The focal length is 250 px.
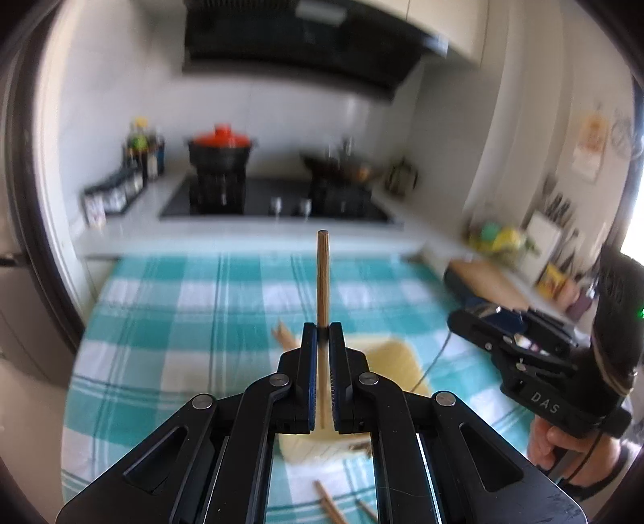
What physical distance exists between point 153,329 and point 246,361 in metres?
0.184

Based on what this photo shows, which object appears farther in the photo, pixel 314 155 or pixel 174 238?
pixel 314 155

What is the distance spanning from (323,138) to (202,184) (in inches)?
23.25

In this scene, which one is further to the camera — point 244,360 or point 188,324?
point 188,324

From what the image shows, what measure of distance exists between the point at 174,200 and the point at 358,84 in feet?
2.734

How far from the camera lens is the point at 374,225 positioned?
76.5cm

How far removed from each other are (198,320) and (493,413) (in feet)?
1.933

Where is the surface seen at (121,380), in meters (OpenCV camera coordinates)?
(-0.307, 0.175, 0.262)

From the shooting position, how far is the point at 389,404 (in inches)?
2.45

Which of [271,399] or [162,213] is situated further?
[162,213]

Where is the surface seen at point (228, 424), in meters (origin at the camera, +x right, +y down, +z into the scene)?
(-0.027, 0.047, 0.060)

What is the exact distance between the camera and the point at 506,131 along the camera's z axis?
2.165 ft

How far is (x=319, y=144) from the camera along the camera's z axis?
3.359ft

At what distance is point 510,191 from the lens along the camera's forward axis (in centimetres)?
75.3

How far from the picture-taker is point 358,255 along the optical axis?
0.690m

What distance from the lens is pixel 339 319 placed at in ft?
1.592

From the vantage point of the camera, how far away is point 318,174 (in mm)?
789

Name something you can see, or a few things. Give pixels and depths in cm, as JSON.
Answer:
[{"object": "single chopstick", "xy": [323, 278], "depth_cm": 14.5}]
